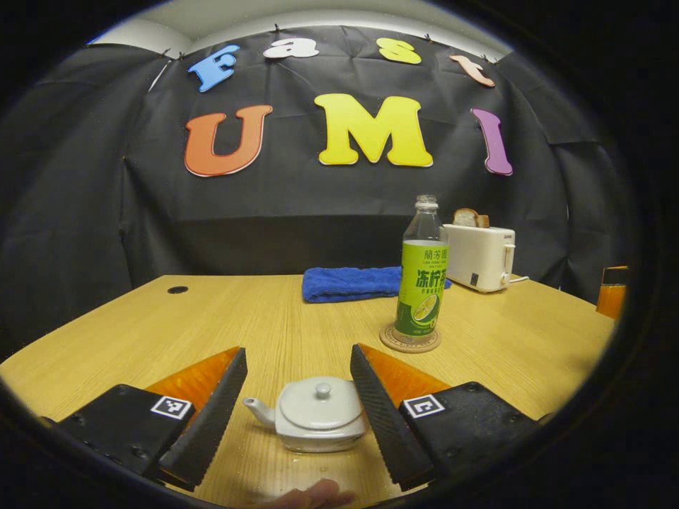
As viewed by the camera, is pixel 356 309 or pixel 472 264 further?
pixel 472 264

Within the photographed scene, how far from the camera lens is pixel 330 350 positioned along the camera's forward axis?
0.261 metres

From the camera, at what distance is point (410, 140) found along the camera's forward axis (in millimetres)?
579

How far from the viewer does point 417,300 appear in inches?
10.23

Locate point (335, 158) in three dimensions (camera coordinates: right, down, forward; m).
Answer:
(-0.001, -0.302, 0.580)

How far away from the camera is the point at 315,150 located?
57.6cm

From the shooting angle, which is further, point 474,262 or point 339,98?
point 339,98

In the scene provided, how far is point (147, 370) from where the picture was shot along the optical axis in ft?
0.503

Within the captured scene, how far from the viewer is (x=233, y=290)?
472 millimetres

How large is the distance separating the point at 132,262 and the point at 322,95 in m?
0.914

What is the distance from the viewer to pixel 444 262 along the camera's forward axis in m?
0.248

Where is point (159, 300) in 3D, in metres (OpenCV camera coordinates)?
(-0.378, 0.113, 0.360)

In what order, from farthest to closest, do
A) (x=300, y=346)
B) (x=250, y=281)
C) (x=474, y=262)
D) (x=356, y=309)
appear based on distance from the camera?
(x=250, y=281) → (x=474, y=262) → (x=356, y=309) → (x=300, y=346)

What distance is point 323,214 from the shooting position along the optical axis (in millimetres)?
585

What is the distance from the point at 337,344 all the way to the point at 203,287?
1.276ft

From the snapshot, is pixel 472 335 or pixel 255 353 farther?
pixel 472 335

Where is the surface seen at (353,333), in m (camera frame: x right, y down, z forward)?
(0.024, 0.127, 0.307)

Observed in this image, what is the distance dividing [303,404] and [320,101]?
791mm

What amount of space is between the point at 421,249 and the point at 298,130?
0.559m

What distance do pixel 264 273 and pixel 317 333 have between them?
0.359 meters

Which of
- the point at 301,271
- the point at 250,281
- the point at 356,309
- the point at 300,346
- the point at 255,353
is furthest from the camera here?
the point at 301,271

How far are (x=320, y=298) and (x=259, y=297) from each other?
12.6 centimetres

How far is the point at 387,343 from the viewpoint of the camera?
0.272 m
